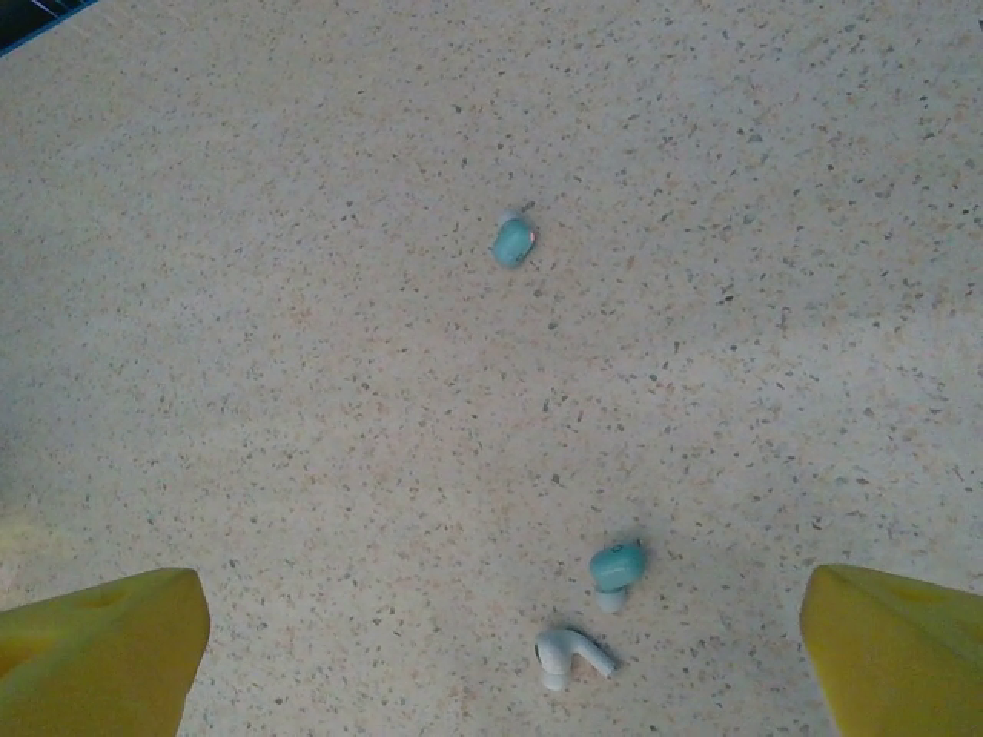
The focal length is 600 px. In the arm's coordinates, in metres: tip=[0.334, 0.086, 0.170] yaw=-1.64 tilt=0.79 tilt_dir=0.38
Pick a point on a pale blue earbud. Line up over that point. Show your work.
Pale blue earbud: at (618, 567)
Going straight down, the gripper lands at: (666, 550)
Offset right in the picture ≈ -0.017 m
Offset up in the picture ≈ -0.006 m
Picture right, in the arm's axes = (cos(yaw), sin(yaw)) = (cos(-1.64), sin(-1.64)) = (-0.069, -0.998)
Picture up, in the arm's axes = (-sin(yaw), cos(yaw)) = (0.998, -0.069)
Move = offset right × picture right + offset up × picture up = -0.017 × (-0.069, -0.998) + (-0.006) × (0.998, -0.069) = (-0.005, 0.017) m
Goal = tip + move = (0.334, 0.086) + (-0.005, 0.017) = (0.329, 0.103) m
Length of the move = √((-0.005)² + 0.017²) = 0.018 m
Lined up before moving (within 0.02 m)? 0.018 < 0.02, so yes
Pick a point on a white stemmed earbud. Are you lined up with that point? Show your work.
White stemmed earbud: at (556, 651)
Going straight down, the gripper lands at: (666, 550)
Offset right in the picture ≈ -0.042 m
Offset up in the picture ≈ -0.038 m
Picture right, in the arm's axes = (cos(yaw), sin(yaw)) = (cos(-1.64), sin(-1.64)) = (-0.069, -0.998)
Picture up, in the arm's axes = (-sin(yaw), cos(yaw)) = (0.998, -0.069)
Move = offset right × picture right + offset up × picture up = -0.042 × (-0.069, -0.998) + (-0.038) × (0.998, -0.069) = (-0.035, 0.045) m
Goal = tip + move = (0.334, 0.086) + (-0.035, 0.045) = (0.299, 0.131) m
Length of the move = √((-0.035)² + 0.045²) = 0.057 m
Lined up (within 0.02 m)? 0.057 ≥ 0.02, so no
